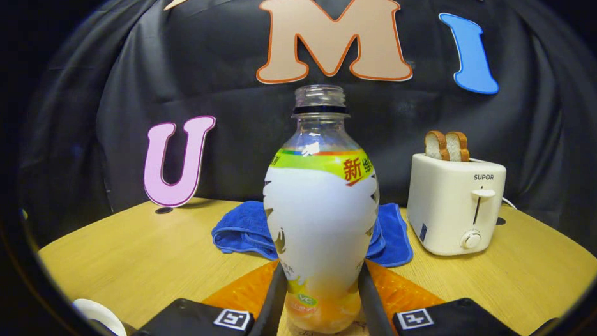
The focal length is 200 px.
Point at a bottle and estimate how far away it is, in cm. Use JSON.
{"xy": [320, 193], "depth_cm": 7.8}
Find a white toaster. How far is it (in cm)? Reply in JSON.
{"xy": [456, 188], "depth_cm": 23.1}
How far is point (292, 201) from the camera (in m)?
0.081
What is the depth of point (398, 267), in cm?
25.0
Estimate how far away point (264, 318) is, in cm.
6.4
